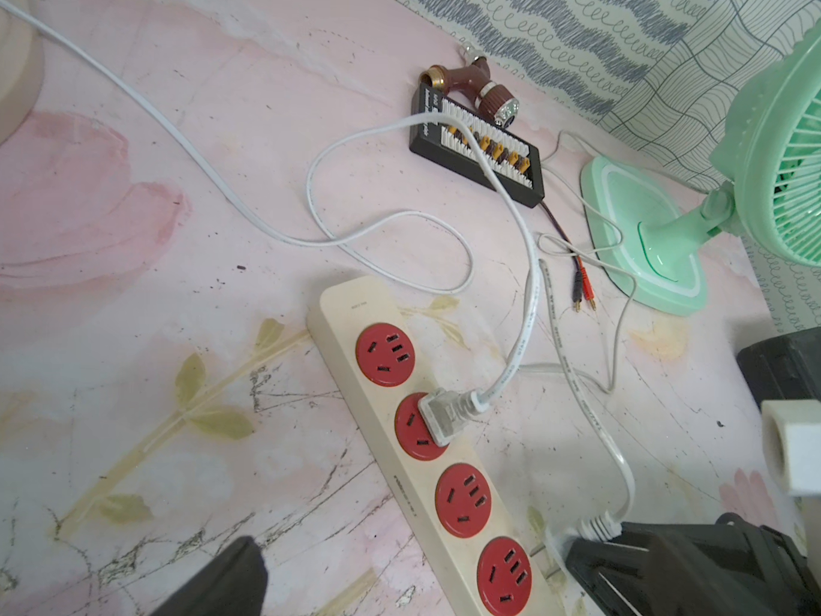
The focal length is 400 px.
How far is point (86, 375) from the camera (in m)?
0.188
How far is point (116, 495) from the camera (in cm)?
17.8
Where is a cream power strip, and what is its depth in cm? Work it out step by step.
Pixel: (507, 606)
Endpoints: (404, 514), (485, 472)
Apparent size = √((485 - 404)² + (514 - 472)²) = 91 px
Physical size ≈ 5.1 cm
Depth = focal length × physical size / apparent size = 400 × 5.1 / 91 = 22.4 cm
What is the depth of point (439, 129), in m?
0.363
